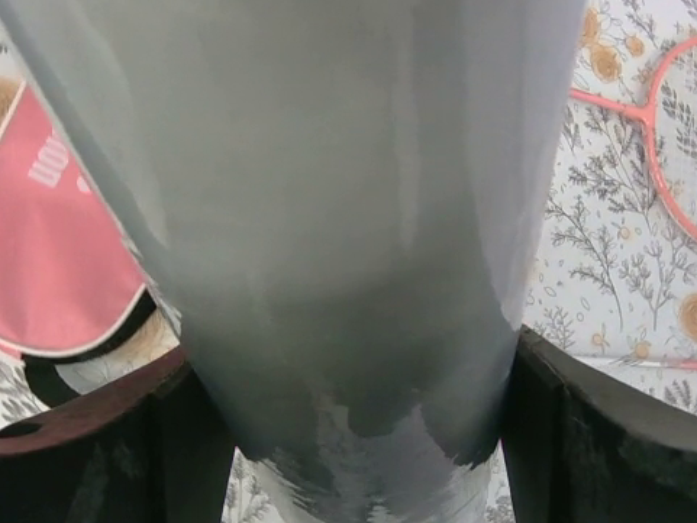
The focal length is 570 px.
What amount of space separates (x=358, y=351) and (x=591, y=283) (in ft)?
1.323

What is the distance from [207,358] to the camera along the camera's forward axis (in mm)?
84

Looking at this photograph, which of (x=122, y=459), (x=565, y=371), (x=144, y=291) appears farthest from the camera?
(x=144, y=291)

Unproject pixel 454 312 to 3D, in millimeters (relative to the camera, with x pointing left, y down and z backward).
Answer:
(-13, 6, -72)

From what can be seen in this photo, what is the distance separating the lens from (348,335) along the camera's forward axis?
2.72 inches

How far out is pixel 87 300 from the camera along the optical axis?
0.316m

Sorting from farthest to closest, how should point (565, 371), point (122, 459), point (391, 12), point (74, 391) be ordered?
point (74, 391) > point (565, 371) > point (122, 459) > point (391, 12)

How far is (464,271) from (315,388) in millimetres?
26

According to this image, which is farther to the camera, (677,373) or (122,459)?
(677,373)

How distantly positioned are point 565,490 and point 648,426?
0.86 inches

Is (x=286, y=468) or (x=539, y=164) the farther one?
(x=286, y=468)

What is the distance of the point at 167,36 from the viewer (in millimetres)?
46

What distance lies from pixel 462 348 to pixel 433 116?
0.124ft

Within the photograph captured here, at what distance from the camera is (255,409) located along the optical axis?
8.8 cm

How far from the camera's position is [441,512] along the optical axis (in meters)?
0.115

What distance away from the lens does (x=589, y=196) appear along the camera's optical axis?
0.437m

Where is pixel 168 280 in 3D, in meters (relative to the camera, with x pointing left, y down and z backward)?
(0.022, 0.002, -0.070)

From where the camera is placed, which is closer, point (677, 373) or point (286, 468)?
point (286, 468)

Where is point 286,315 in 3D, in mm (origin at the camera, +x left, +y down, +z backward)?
(7, 6, -67)

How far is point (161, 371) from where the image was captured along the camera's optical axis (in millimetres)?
103

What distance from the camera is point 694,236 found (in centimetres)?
44.9

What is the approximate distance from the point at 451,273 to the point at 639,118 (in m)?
0.449

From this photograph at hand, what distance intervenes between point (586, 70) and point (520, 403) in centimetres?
41.4
